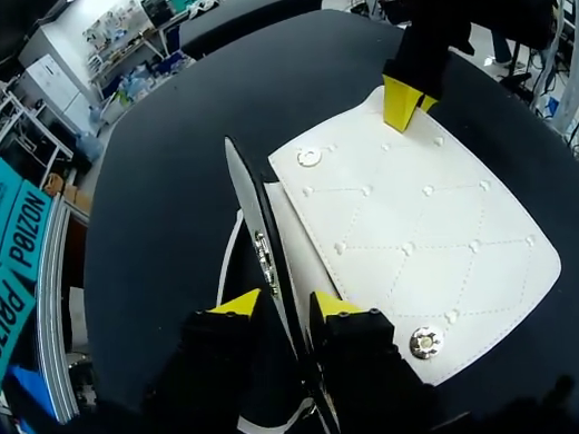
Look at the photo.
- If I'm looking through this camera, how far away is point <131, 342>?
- 18.9 cm.
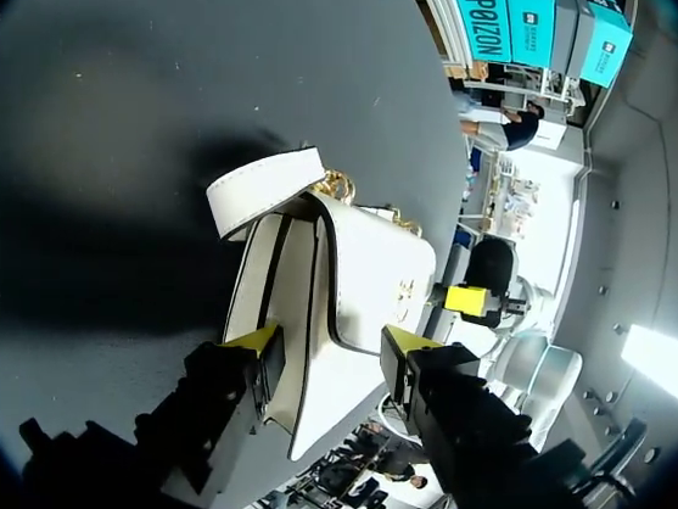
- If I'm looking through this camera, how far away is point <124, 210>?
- 7.0 cm.
